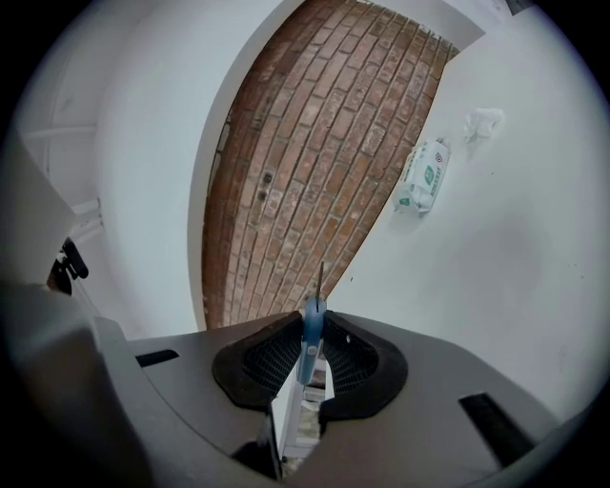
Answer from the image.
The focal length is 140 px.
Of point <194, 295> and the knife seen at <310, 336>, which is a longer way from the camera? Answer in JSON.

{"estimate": "point <194, 295>"}

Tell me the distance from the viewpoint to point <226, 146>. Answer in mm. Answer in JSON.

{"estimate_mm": 448}

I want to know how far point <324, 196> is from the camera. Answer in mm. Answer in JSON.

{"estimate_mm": 499}

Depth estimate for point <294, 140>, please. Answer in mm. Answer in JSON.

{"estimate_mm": 430}

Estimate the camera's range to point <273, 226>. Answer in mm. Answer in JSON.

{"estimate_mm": 562}

